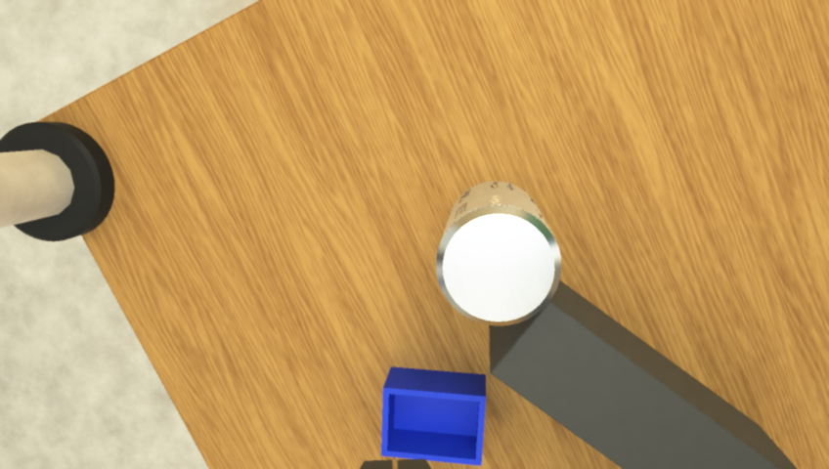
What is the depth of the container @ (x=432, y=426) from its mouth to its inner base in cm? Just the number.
3
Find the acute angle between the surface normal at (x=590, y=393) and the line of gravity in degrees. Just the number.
0
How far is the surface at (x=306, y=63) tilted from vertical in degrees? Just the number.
90
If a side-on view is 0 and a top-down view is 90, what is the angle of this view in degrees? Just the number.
77
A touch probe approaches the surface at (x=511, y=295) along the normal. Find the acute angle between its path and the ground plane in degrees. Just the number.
90
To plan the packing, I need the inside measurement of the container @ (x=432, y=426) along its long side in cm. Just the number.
6
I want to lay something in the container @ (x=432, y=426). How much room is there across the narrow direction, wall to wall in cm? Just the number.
5
